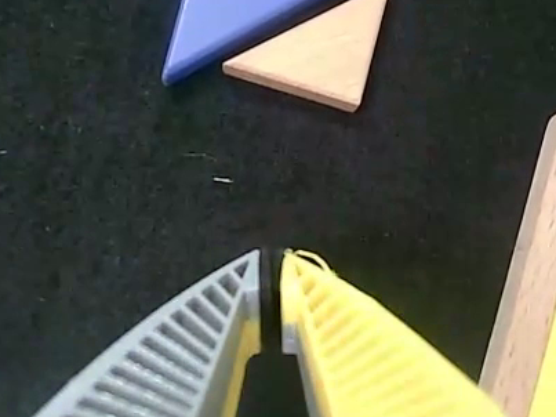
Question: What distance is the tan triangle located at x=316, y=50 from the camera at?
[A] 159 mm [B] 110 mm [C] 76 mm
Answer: A

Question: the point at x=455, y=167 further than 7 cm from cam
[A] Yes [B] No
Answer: A

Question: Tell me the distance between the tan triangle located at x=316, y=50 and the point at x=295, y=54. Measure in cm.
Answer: 0.5 cm

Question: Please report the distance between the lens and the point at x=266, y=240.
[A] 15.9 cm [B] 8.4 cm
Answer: A

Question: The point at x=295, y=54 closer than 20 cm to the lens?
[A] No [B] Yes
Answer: B

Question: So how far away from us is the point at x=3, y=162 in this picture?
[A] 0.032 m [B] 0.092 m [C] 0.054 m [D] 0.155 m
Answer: D

